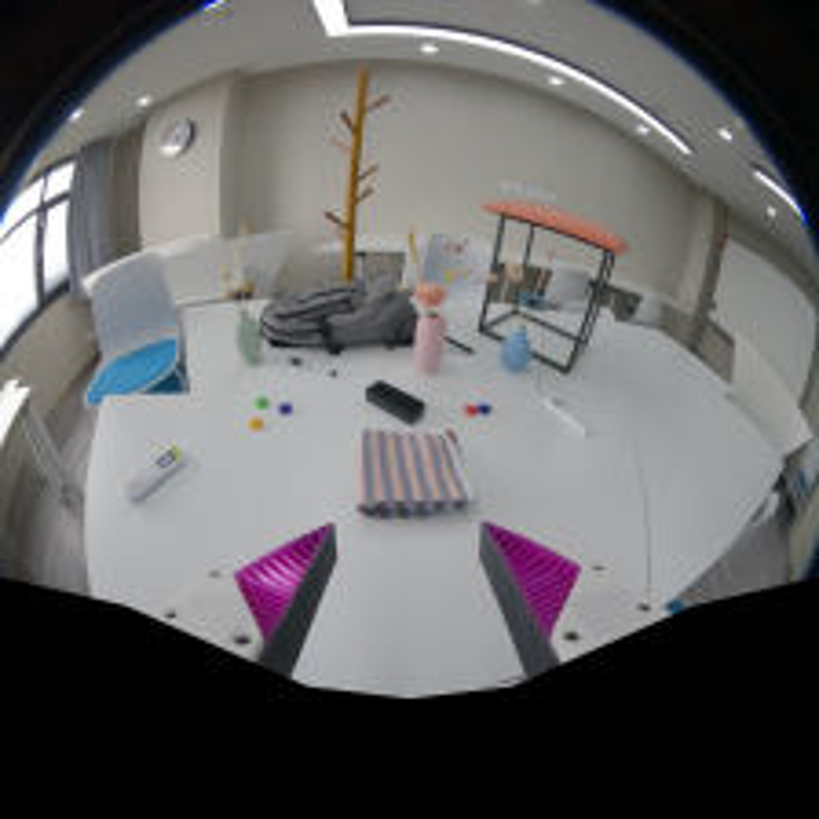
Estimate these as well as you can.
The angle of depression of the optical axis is 39°.
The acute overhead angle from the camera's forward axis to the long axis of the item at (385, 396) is 60°.
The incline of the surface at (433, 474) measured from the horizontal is 7°.
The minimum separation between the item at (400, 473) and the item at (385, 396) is 0.050 m.
